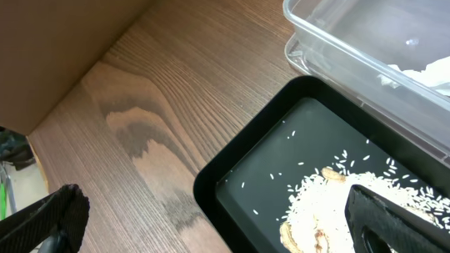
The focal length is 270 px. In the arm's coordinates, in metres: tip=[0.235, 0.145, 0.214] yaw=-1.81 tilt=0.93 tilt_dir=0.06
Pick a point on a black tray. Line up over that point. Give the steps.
Black tray: at (225, 178)
Spot straight below the gripper: (293, 215)
Offset right in the image ≈ -0.075 m
Offset up in the image ≈ 0.042 m
Image right, in the arm's axes = (cos(yaw), sin(yaw)) = (cos(-1.81), sin(-1.81)) = (-0.237, -0.972)
Image up, in the arm's axes = (-sin(yaw), cos(yaw)) = (0.972, -0.237)
Move = offset right · image right + offset up · image up = -0.075 · (-0.237, -0.972) + 0.042 · (0.972, -0.237) = (0.059, 0.063) m
New position = tip + move = (0.235, 0.145) + (0.059, 0.063) = (0.294, 0.208) m
Distance to move = √(0.059² + 0.063²) = 0.086 m
Lined up before moving (within 0.02 m)? 0.086 ≥ 0.02, so no
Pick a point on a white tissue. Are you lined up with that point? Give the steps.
White tissue: at (446, 71)
Spot straight below the gripper: (293, 215)
Offset right in the image ≈ 0.157 m
Offset up in the image ≈ 0.122 m
Image right, in the arm's axes = (cos(yaw), sin(yaw)) = (cos(-1.81), sin(-1.81)) = (-0.237, -0.972)
Image up, in the arm's axes = (-sin(yaw), cos(yaw)) = (0.972, -0.237)
Move = offset right · image right + offset up · image up = 0.157 · (-0.237, -0.972) + 0.122 · (0.972, -0.237) = (0.081, -0.182) m
New position = tip + move = (0.235, 0.145) + (0.081, -0.182) = (0.316, -0.037) m
Distance to move = √(0.081² + (-0.182)²) = 0.199 m
Lined up (within 0.02 m)? 0.199 ≥ 0.02, so no
